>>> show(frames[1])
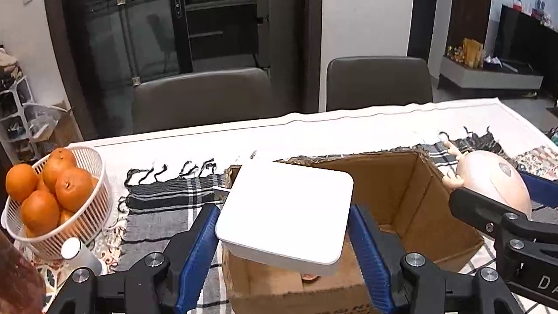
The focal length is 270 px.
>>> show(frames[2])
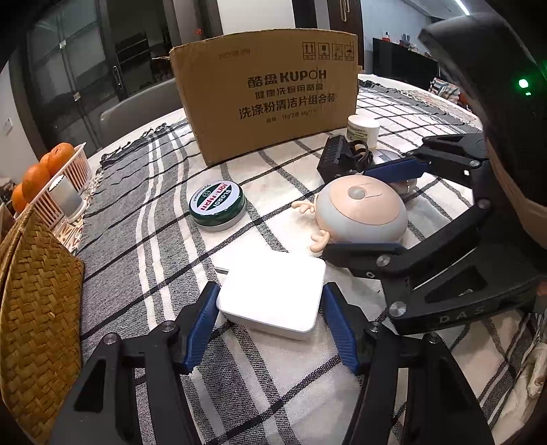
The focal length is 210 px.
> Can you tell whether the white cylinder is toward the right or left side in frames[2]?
Right
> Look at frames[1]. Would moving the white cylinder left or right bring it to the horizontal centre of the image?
Right
